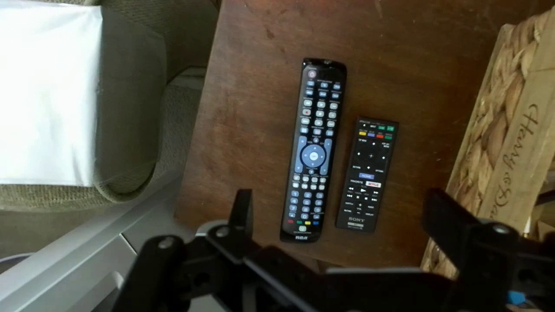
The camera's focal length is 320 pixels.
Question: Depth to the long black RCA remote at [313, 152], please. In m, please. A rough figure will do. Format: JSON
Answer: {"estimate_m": 0.34}

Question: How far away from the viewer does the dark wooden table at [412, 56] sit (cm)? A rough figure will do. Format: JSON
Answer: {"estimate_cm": 35}

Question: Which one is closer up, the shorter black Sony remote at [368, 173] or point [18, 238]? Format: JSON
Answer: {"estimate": "shorter black Sony remote at [368, 173]"}

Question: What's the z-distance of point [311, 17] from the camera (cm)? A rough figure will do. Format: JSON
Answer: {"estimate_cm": 34}

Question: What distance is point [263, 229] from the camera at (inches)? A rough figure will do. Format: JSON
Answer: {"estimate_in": 16}

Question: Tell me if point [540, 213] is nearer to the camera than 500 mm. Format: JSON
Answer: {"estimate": true}

